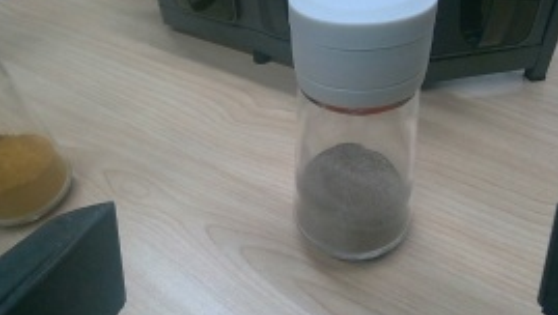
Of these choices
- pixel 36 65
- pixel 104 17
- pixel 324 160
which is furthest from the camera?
pixel 104 17

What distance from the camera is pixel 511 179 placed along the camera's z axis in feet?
0.905

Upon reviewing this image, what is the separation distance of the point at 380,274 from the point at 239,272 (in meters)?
0.074

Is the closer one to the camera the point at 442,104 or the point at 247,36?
the point at 442,104

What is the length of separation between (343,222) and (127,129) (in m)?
0.205

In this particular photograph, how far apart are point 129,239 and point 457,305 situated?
184 millimetres

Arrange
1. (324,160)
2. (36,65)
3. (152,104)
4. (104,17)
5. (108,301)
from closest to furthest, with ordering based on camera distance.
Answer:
(108,301) < (324,160) < (152,104) < (36,65) < (104,17)

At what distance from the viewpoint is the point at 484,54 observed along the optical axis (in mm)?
334

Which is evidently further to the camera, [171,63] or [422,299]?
[171,63]

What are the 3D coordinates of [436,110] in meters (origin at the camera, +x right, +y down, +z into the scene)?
(0.117, -0.034, 0.335)

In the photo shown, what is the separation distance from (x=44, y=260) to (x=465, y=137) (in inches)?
11.52

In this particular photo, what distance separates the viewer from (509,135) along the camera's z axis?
0.308m

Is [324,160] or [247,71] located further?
[247,71]

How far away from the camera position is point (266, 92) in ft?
1.226

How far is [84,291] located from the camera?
0.076 m

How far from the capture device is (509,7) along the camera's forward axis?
29.2 centimetres

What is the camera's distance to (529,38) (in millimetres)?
330

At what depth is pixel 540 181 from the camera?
0.272m

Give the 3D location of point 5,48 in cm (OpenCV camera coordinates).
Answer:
(-28.7, -11.4, 48.7)

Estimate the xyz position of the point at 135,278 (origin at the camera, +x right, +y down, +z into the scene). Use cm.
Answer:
(-7.7, 6.6, 24.2)

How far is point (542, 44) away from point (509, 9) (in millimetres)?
63

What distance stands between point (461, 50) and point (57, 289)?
0.325 meters

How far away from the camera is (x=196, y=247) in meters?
0.255
